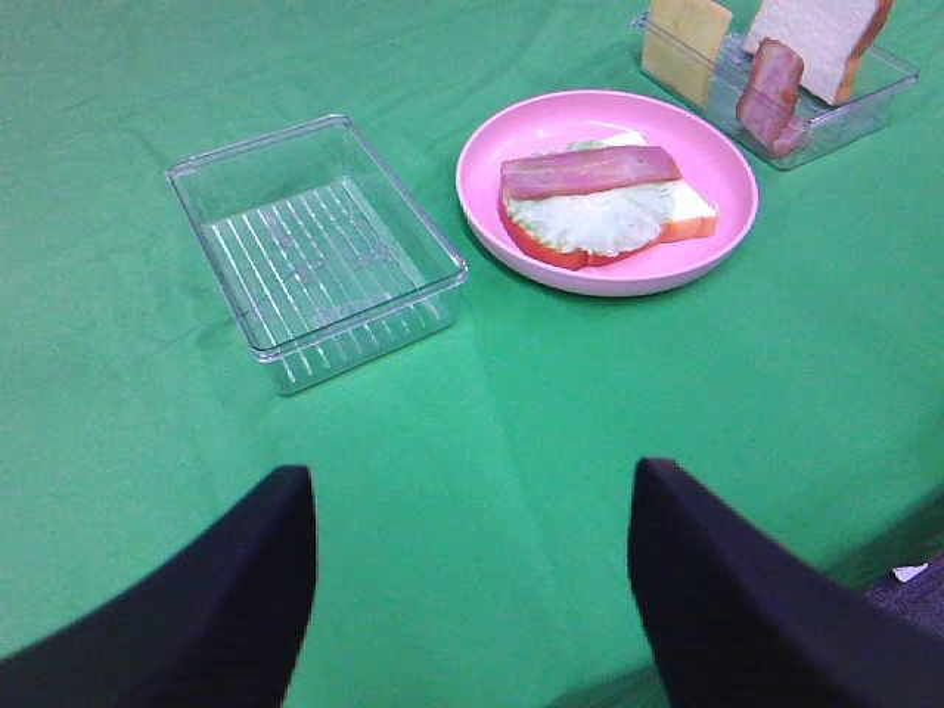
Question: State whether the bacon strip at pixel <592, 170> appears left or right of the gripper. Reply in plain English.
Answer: Relative to the gripper, the bacon strip at pixel <592, 170> is on the right.

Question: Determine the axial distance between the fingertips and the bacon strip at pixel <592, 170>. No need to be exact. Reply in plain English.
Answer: In the pointing direction, the distance still to close between the jaws and the bacon strip at pixel <592, 170> is 0.42 m.

